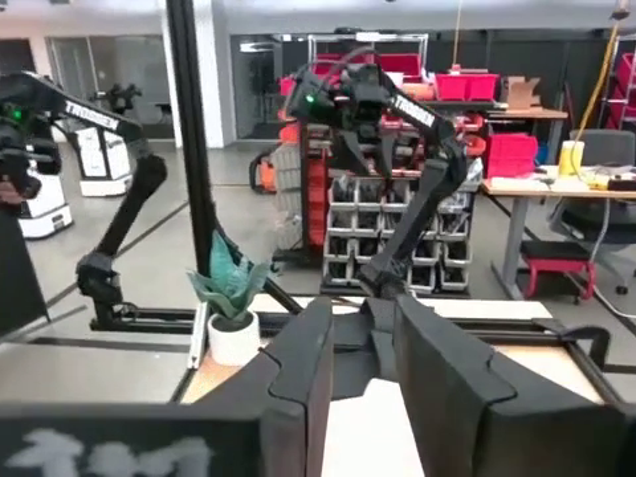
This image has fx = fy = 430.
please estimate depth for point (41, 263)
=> 3.204m
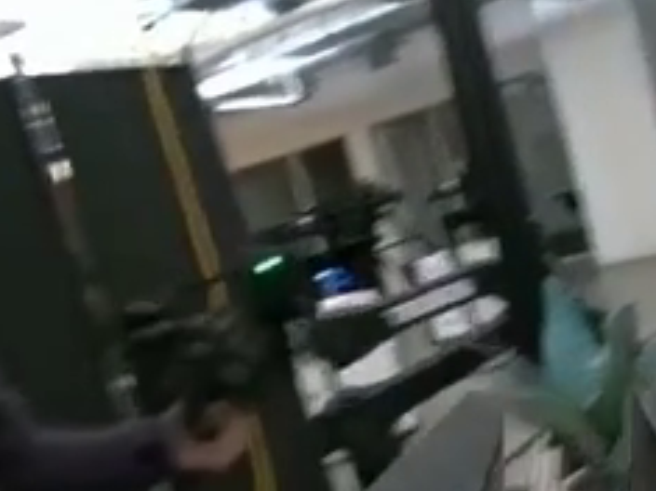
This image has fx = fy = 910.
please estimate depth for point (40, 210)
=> 2.420m
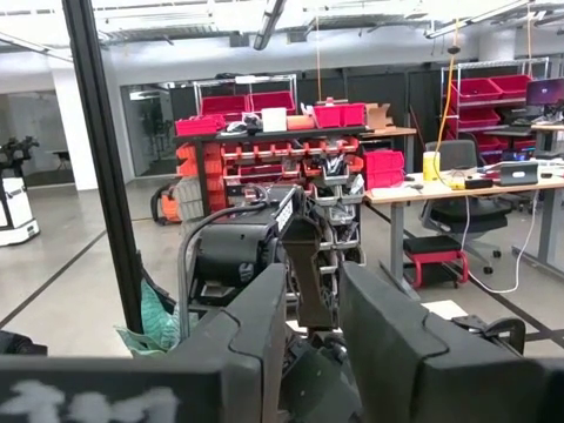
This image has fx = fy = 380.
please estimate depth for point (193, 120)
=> 2.593m
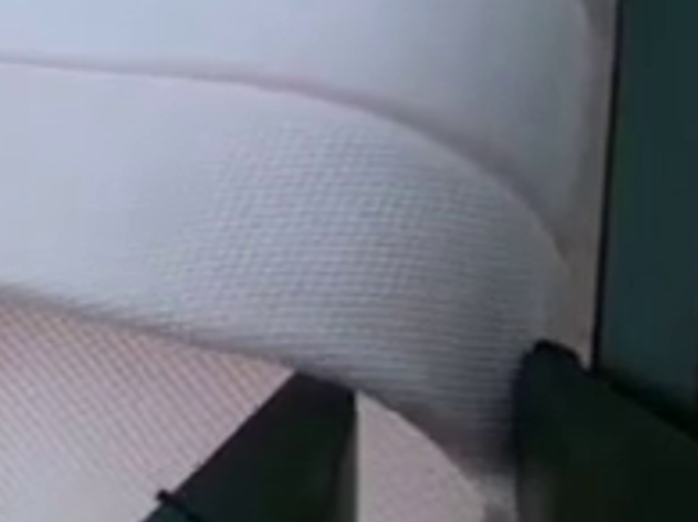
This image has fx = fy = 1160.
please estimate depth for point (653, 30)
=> 0.104m
